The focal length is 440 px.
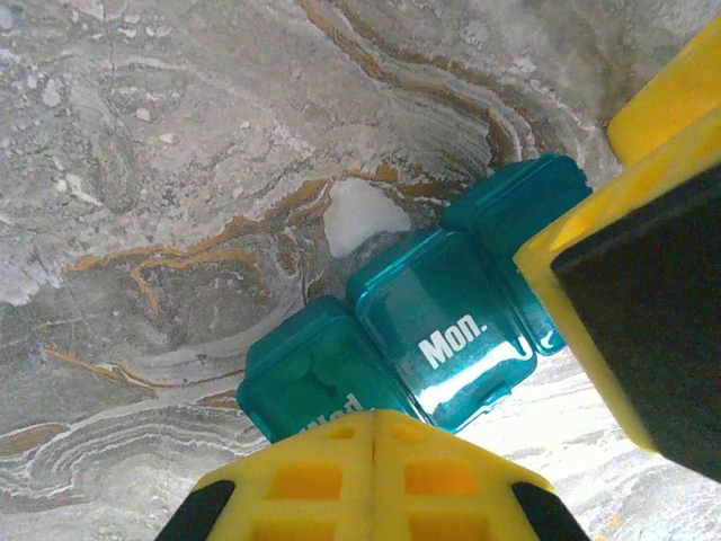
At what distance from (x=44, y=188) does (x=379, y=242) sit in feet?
0.251

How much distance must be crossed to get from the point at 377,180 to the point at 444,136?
21mm

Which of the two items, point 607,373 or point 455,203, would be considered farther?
point 455,203

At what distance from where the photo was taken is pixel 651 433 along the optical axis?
0.062m

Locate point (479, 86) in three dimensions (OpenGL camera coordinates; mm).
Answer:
(29, 47, -112)

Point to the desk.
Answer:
(543, 469)

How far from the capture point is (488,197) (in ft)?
0.307

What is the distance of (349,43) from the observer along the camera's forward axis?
0.342ft

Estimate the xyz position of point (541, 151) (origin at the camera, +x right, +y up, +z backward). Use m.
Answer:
(0.047, 0.032, -0.118)

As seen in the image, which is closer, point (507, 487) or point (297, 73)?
point (507, 487)

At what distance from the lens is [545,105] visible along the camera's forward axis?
11.6cm

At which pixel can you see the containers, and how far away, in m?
(451, 327), 0.093 m

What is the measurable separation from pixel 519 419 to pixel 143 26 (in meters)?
0.138

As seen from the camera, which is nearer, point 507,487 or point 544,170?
point 507,487

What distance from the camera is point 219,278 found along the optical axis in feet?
0.347

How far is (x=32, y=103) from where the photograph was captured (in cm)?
9.3

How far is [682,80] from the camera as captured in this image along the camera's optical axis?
10.1cm

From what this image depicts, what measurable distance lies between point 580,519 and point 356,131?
0.442ft

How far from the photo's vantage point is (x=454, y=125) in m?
0.112
